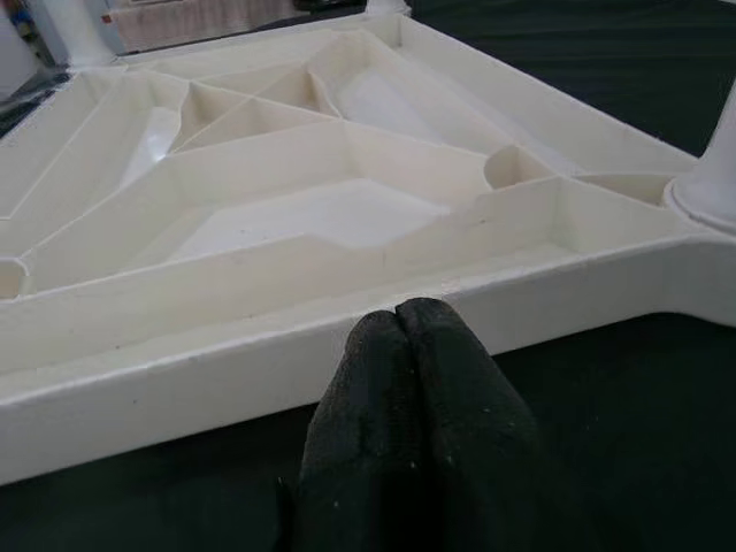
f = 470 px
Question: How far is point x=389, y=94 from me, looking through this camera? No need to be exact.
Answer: 0.34 m

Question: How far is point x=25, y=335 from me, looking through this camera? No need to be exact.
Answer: 0.15 m

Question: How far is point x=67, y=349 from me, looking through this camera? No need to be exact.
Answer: 0.16 m

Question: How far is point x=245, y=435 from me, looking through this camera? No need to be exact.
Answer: 0.15 m

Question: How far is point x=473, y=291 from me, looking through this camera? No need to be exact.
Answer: 0.13 m

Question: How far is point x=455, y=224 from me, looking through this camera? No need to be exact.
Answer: 0.16 m

